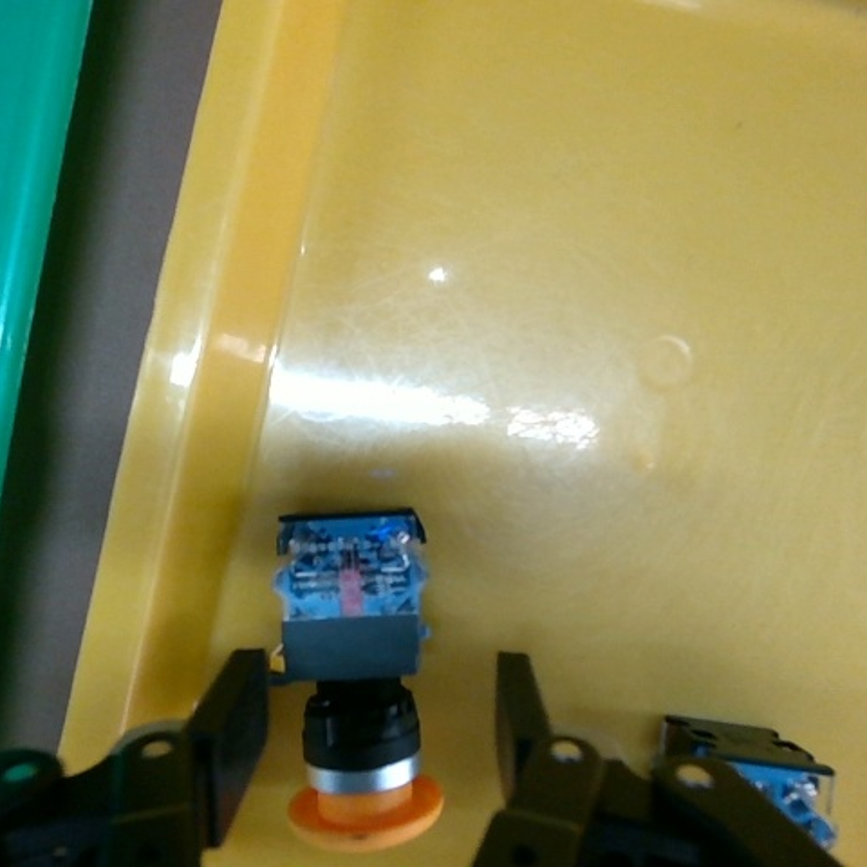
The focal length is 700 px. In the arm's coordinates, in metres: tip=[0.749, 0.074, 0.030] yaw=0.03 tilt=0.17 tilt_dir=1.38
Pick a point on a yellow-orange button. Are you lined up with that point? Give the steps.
Yellow-orange button: at (356, 624)
Where the gripper would land: (385, 685)
Offset right in the image ~ -0.007 m
Offset up in the image ~ 0.015 m
Image right, in the arm's axes = (cos(yaw), sin(yaw)) = (cos(0.03), sin(0.03)) = (1.000, 0.030)
Image up, in the arm's axes = (-sin(yaw), cos(yaw)) = (-0.030, 1.000)
Move = offset right * image right + offset up * image up = -0.007 * (1.000, 0.030) + 0.015 * (-0.030, 1.000) = (-0.007, 0.015) m
Goal = tip + move = (0.749, 0.074) + (-0.007, 0.015) = (0.742, 0.089) m
Length of the move = sqrt((-0.007)**2 + 0.015**2) = 0.017 m
Lined up (within 0.02 m)? 0.017 < 0.02, so yes
